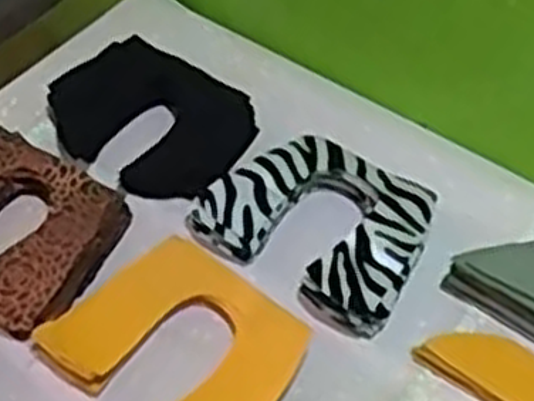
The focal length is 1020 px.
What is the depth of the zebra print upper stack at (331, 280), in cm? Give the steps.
Endpoints: (197, 196), (398, 300)
Physical size: about 16.6 cm
Size in pixels = sqrt((398 - 197)^2 + (300 - 196)^2) = 226 px
Distance from the camera = focal length * physical size / size in pixels = 1020 * 16.6 / 226 = 74.9 cm
